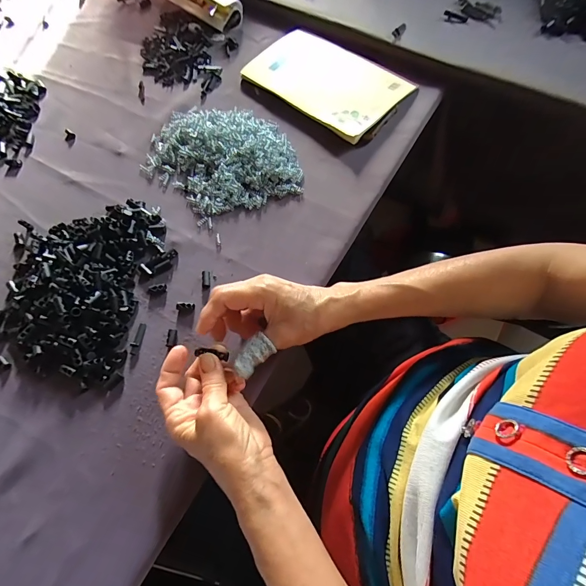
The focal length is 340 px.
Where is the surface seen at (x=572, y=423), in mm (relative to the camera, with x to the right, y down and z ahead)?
(160, 75, 191)

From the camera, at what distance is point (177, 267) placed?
15.48 inches

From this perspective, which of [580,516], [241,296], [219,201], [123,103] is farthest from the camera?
[123,103]

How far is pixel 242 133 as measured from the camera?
442mm

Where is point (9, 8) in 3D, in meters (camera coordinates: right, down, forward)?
(-0.487, -0.488, 0.614)

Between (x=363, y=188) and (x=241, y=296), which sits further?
(x=363, y=188)

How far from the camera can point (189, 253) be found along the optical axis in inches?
15.70

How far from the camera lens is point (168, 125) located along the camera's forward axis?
0.476 meters

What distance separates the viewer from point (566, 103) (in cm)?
43.2

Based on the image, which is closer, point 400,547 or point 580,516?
point 580,516

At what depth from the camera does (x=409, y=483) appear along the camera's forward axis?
0.260 metres

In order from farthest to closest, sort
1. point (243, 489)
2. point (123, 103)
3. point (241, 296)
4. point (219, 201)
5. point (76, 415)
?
1. point (123, 103)
2. point (219, 201)
3. point (76, 415)
4. point (241, 296)
5. point (243, 489)

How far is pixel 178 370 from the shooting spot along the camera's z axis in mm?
308

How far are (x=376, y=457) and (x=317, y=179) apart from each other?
1.051 ft

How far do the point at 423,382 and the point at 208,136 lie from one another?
0.384 metres

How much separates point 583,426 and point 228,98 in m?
0.531

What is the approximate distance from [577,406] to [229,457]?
0.225 m

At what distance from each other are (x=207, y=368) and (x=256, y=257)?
0.478 ft

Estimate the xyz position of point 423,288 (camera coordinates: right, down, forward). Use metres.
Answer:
(0.123, -0.004, 0.322)

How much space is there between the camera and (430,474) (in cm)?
25.1

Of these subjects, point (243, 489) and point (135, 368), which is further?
point (135, 368)

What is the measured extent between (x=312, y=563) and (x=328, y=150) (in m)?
0.438

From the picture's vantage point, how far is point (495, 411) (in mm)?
228
